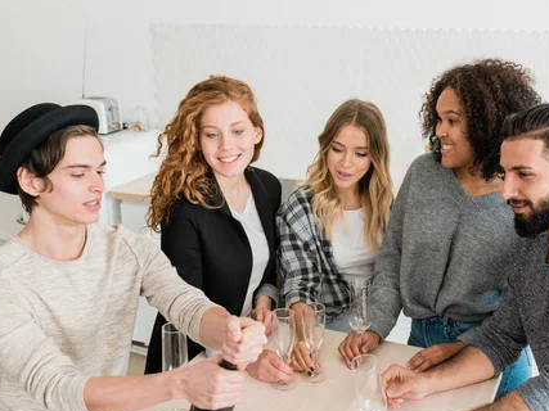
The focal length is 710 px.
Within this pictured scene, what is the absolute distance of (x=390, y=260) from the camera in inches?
86.1

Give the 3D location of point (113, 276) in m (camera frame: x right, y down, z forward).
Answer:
(-0.42, 0.19, 1.86)

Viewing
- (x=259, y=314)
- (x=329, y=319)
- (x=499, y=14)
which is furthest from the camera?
(x=499, y=14)

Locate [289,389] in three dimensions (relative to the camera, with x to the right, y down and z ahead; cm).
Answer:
(4, 47, 178)

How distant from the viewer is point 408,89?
11.3ft

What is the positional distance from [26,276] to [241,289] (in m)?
0.74

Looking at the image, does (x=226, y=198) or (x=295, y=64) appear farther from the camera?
(x=295, y=64)

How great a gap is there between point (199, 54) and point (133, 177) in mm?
763

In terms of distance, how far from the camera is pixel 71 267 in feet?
5.82

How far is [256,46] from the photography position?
3.75 metres

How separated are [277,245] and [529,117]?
100 centimetres

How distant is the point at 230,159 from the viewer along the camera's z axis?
2.19 meters

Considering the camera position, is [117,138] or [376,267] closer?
[376,267]

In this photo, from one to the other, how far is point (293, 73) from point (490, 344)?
7.19 ft

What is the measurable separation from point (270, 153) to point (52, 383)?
2494 mm

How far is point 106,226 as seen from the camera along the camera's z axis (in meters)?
1.94

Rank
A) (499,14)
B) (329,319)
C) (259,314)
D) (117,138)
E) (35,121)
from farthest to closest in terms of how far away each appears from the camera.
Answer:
(117,138), (499,14), (329,319), (259,314), (35,121)

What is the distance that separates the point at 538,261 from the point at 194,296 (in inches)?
34.8

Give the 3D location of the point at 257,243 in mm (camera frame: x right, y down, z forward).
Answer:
(-54, 123, 2304)

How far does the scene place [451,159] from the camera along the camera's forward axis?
2.06 metres

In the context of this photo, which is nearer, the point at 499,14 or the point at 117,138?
the point at 499,14

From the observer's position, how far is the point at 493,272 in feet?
6.57

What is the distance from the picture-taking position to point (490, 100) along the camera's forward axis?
77.8 inches
